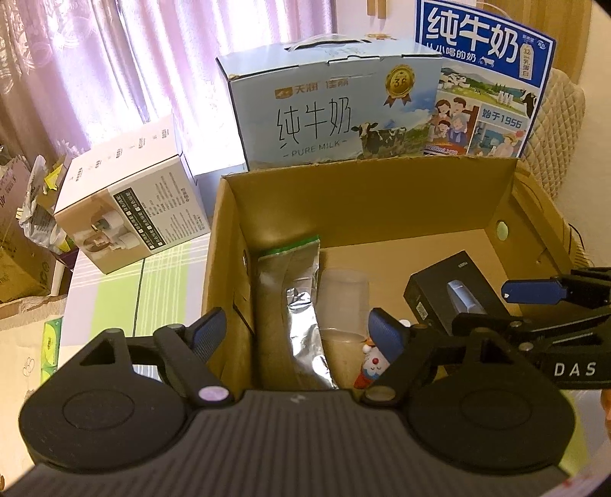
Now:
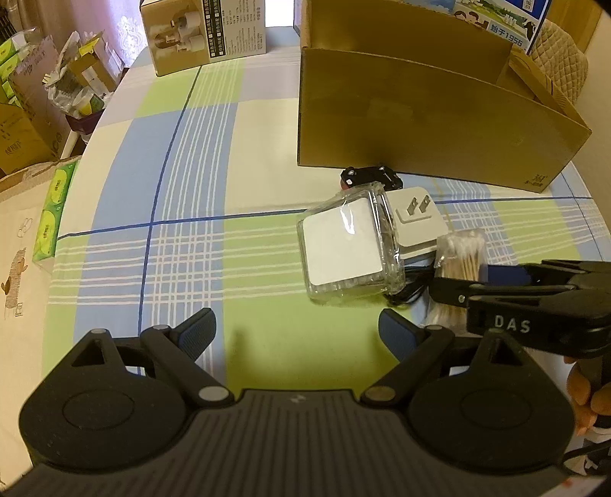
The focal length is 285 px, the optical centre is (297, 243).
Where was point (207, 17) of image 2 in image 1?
[128, 214]
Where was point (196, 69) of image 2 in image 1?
[140, 262]
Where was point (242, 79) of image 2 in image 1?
[186, 289]
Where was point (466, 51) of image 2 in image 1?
[457, 191]
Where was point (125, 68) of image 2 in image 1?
hidden
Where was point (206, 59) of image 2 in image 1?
[147, 252]
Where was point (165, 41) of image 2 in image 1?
[95, 245]
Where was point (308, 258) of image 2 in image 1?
out of view
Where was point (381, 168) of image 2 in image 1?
hidden
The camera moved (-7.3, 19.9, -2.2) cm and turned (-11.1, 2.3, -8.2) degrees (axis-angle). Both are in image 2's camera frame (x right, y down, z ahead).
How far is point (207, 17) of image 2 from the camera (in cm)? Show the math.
In image 1: (128, 214)
Lens distortion: too large to triangulate
Depth by eye ~ 29.2 cm
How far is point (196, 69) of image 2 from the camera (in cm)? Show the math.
In image 1: (140, 262)
Lens distortion: too large to triangulate
Depth by eye ~ 35.9 cm
